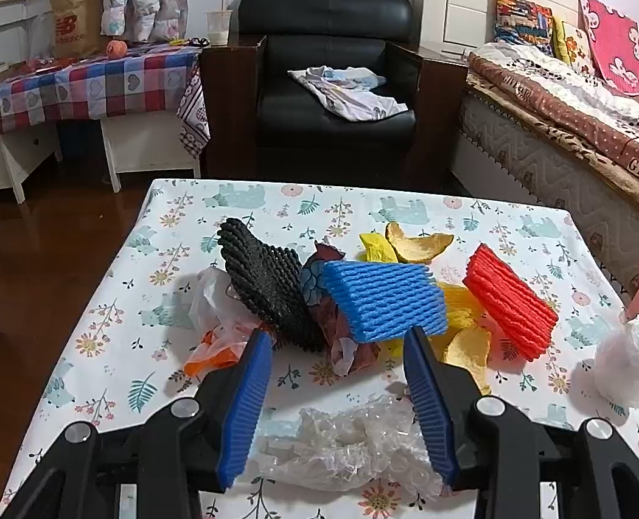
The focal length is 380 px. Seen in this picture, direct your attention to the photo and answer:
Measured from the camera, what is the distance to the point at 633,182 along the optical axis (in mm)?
577

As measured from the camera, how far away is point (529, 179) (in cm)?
93.0

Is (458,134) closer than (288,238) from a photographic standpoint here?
No

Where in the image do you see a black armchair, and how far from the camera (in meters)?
(330, 74), 1.260 meters

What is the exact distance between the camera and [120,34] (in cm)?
114.4

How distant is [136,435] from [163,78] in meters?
1.282

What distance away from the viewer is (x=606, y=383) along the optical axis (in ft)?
0.697

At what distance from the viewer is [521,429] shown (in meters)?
0.065

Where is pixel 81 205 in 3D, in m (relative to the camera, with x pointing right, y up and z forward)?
(-0.966, 0.204, 1.286)

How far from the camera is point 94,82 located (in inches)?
40.30

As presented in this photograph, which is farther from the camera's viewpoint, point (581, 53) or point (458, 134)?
point (581, 53)

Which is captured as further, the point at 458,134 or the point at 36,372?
the point at 458,134

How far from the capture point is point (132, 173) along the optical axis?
143.4 centimetres

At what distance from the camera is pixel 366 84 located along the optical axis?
1308 millimetres

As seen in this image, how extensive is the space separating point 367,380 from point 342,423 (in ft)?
0.210

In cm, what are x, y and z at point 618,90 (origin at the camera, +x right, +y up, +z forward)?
(156.1, 87.3, 134.9)

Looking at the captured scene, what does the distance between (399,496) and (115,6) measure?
1.622 metres

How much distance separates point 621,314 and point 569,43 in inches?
78.02

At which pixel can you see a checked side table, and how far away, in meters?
(69, 92), 1.022 meters
